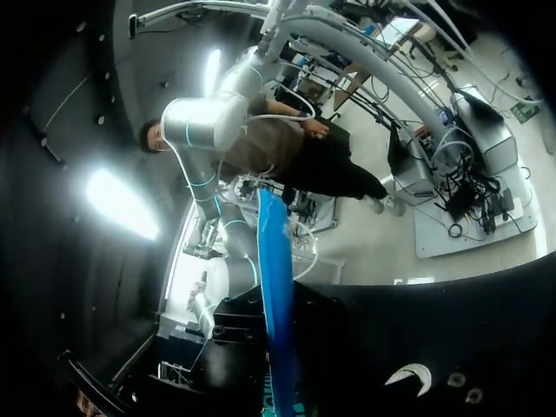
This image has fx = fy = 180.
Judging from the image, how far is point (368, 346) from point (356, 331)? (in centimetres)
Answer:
approximately 6.1 cm
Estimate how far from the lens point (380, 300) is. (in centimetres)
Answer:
approximately 33.4 cm
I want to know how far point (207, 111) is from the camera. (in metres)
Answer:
approximately 0.343 m
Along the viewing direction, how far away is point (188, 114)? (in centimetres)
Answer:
approximately 34.0 cm
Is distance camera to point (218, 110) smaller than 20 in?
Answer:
yes
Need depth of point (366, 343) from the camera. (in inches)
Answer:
approximately 11.8 in
